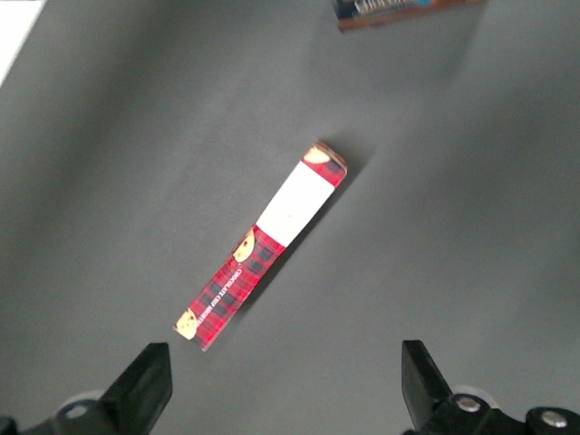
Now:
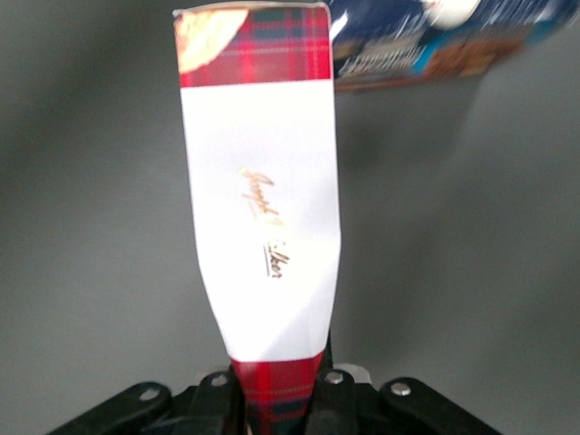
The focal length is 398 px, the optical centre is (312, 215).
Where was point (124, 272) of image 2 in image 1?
[189, 185]
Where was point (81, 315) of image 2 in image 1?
[160, 217]
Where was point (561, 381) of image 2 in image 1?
[530, 276]
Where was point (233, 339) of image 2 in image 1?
moved
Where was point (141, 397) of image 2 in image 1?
on the gripper
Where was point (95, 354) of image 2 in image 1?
[172, 246]
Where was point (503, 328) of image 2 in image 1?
[485, 233]
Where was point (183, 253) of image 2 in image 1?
[233, 171]
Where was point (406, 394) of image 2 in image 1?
on the gripper
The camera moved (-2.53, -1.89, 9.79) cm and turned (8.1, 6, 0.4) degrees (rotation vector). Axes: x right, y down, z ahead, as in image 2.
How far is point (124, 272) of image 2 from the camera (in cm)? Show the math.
Match in image 1: (189, 185)
Lens distortion: small
Corrected for the turn = (189, 185) rotated by (-8.1, -6, -0.4) degrees = (142, 242)
Shift in y = 242 − 272 = -30 px
Pixels from centre = 242 − 215 = 27 px
Depth = (focal length × move down − pixels from centre × move ahead) / shift = (398 × (-1.89) − 27 × 9.79) / (-30) = (-752.22 − 264.33) / (-30) = -1016.55 / (-30) = 33.9 cm
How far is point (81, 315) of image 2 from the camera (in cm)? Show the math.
Match in image 1: (160, 217)
Lens distortion: small
Corrected for the turn = (160, 217) rotated by (-8.1, -6, -0.4) degrees = (108, 276)
Shift in y = 276 − 315 = -39 px
Pixels from centre = 276 − 215 = 61 px
Depth = (focal length × move down − pixels from centre × move ahead) / shift = (398 × (-1.89) − 61 × 9.79) / (-39) = (-752.22 − 597.19) / (-39) = -1349.41 / (-39) = 34.6 cm
